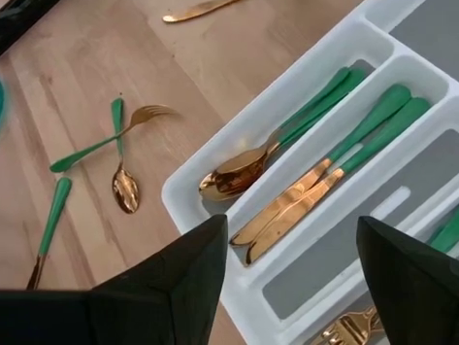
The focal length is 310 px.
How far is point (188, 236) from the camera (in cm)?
8.3
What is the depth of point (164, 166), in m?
0.38
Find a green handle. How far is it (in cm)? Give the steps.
Position in the image: (63, 186)
Endpoints: (38, 254), (66, 178)
Span in pixels = √((66 − 38)² + (254 − 178)²) = 81 px
Real span ≈ 10.3 cm
Distance = focal length × real span / span in pixels = 310 × 10.3 / 81 = 39.4 cm
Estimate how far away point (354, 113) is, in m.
0.30
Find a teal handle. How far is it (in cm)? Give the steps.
Position in the image: (395, 97)
Endpoints: (332, 161), (405, 88)
Span in pixels = √((405 − 332)² + (161 − 88)²) = 103 px
Real span ≈ 9.8 cm
Distance = focal length × real span / span in pixels = 310 × 9.8 / 103 = 29.5 cm
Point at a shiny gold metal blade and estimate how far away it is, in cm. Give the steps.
Position in the image: (289, 195)
Endpoints: (235, 245), (328, 159)
Span in pixels = √((328 − 235)² + (245 − 159)²) = 127 px
Real span ≈ 12.5 cm
Distance = focal length × real span / span in pixels = 310 × 12.5 / 127 = 30.5 cm
